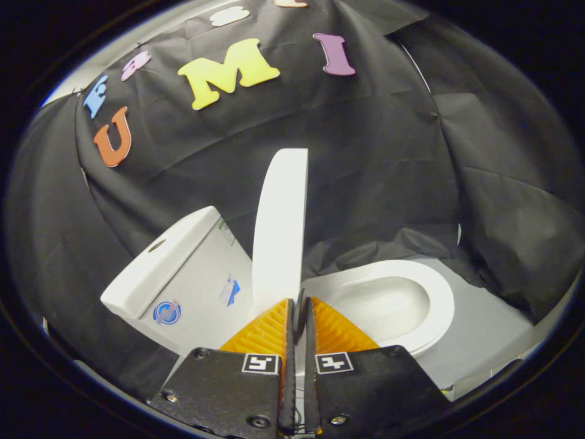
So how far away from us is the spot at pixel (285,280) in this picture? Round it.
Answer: It's roughly 14cm from the lens.
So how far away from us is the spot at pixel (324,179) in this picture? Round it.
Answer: It's roughly 92cm from the lens.
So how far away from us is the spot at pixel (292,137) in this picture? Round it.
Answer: It's roughly 79cm from the lens.
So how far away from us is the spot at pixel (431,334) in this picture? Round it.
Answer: It's roughly 25cm from the lens.
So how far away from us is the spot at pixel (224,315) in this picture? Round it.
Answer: It's roughly 35cm from the lens.
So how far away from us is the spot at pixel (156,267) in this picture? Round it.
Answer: It's roughly 24cm from the lens.
